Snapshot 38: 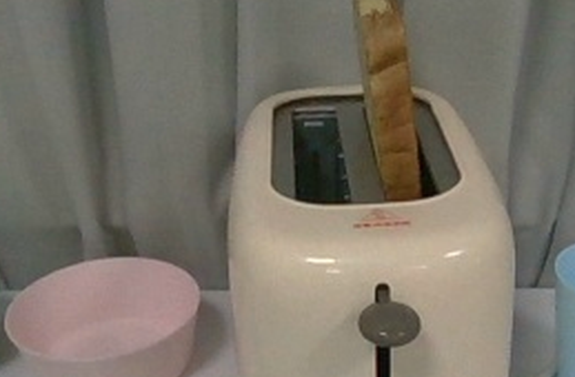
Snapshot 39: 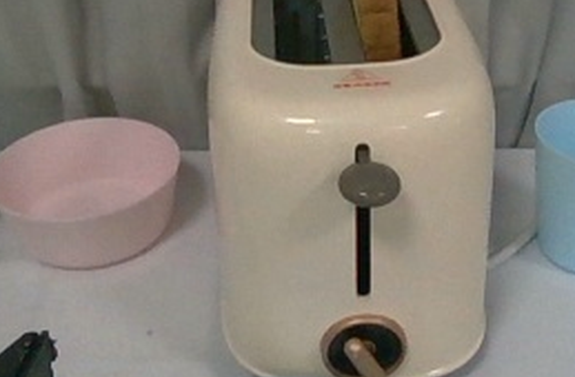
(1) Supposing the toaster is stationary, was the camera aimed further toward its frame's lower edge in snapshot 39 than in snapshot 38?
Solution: Yes.
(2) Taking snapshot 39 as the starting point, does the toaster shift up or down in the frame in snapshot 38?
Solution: Down.
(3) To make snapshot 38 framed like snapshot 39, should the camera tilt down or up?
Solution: Down.
